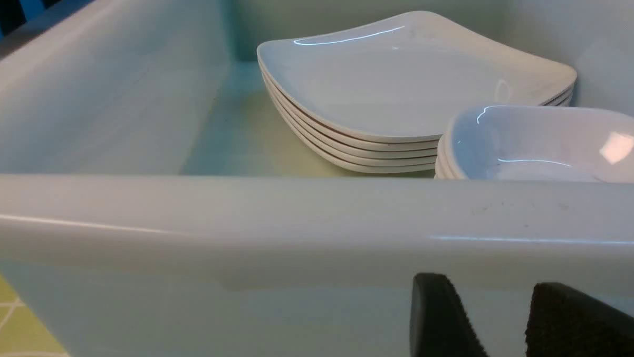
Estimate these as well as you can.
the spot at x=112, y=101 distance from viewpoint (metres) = 0.290
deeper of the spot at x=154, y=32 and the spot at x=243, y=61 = spot at x=243, y=61
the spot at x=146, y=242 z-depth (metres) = 0.118
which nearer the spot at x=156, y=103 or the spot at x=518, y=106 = spot at x=518, y=106
